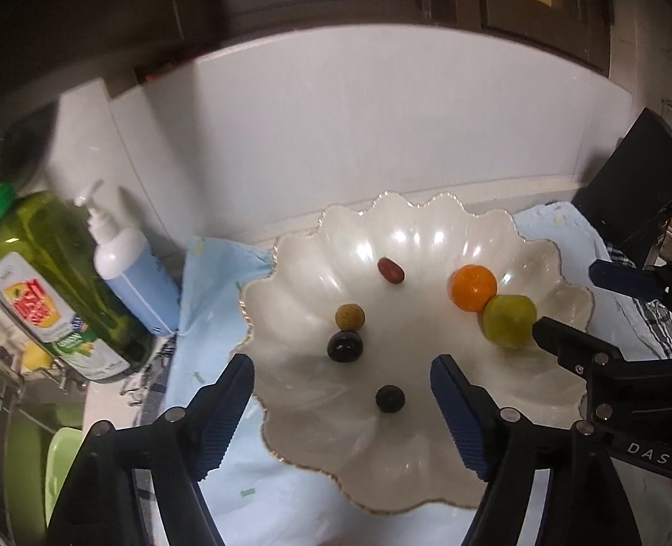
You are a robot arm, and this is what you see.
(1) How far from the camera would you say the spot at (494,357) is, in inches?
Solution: 8 in
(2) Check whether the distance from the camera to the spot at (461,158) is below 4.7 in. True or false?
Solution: False
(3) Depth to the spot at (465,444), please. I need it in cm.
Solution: 7 cm
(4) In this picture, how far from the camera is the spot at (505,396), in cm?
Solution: 18 cm
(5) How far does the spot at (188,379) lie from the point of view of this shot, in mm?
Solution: 233 mm
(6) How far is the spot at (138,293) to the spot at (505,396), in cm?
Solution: 33 cm
